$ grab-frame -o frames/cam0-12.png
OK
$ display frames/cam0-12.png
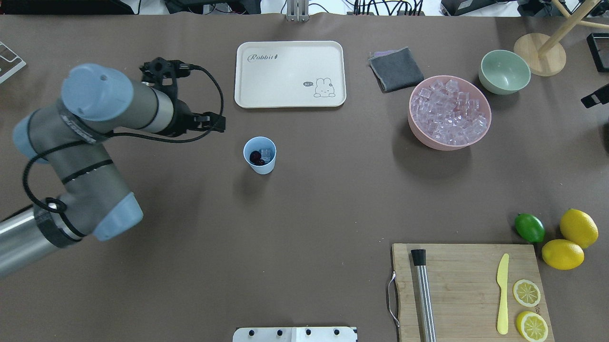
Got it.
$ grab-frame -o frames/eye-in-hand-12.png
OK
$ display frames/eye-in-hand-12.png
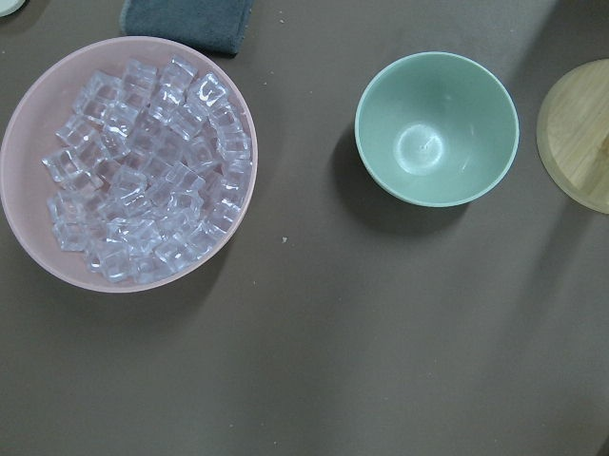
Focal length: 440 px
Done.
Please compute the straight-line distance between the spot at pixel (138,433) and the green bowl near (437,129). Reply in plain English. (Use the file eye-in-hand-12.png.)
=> Close to 15.2in.
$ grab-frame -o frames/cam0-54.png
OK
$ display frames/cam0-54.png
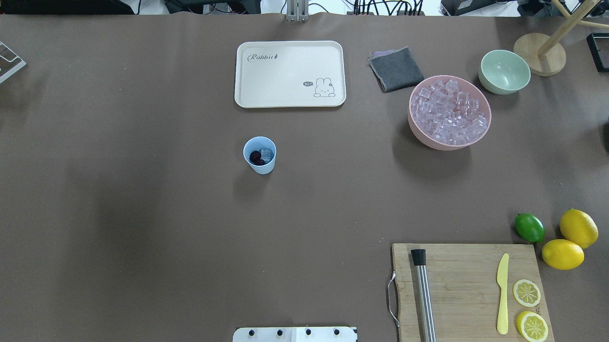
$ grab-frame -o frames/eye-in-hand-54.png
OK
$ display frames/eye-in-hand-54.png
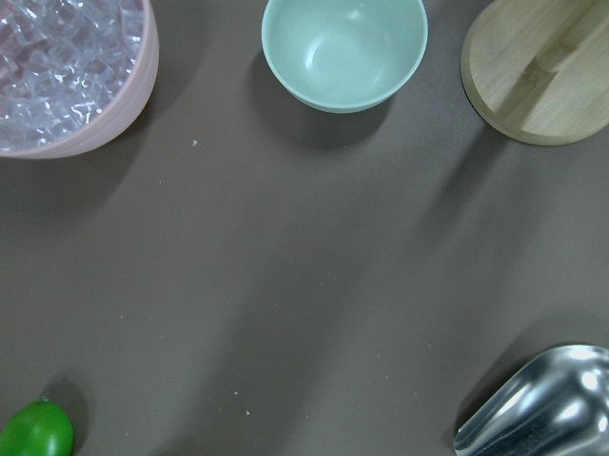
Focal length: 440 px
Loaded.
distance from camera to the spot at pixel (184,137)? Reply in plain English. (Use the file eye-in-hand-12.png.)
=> It's about 14.8in away.
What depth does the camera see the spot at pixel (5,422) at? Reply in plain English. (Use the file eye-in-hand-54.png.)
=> Depth: 15.3in.
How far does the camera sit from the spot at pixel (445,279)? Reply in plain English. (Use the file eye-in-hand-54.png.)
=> About 15.0in from the camera.
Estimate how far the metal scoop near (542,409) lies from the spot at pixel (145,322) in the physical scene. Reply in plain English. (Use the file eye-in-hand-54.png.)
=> Approximately 13.3in.
